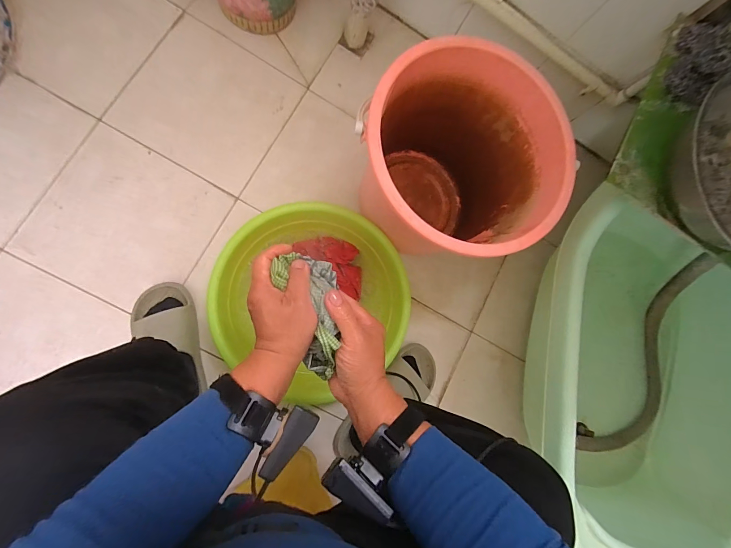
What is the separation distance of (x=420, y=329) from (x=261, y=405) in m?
0.51

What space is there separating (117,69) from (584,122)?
1125mm

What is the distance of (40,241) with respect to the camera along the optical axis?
63.3 cm

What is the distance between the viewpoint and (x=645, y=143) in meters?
0.51

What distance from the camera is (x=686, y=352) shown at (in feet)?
2.49

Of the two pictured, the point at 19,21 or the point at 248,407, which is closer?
the point at 248,407

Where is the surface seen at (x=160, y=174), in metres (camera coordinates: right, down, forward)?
(-0.422, -0.205, 0.691)

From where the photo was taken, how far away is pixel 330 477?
0.32 metres

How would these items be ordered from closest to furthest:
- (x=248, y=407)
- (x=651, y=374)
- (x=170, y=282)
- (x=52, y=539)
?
(x=52, y=539) < (x=248, y=407) < (x=170, y=282) < (x=651, y=374)

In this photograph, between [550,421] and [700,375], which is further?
[700,375]

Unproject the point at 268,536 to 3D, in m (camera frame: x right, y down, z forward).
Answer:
(-0.093, 0.249, 0.320)

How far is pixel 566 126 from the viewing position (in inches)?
20.85

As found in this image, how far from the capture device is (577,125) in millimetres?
927

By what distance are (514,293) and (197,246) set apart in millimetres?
718

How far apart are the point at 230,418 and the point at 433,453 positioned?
0.605 feet

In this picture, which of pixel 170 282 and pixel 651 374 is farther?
pixel 651 374

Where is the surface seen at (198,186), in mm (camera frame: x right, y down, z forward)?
(-348, -182, 700)

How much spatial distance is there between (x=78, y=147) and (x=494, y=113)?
31.98 inches

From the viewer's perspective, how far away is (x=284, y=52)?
2.544 feet

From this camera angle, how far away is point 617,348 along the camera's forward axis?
0.80m

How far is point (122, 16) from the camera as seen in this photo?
70.9 centimetres

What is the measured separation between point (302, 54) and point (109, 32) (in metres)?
0.40

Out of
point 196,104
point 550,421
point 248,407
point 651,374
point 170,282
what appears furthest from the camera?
point 651,374
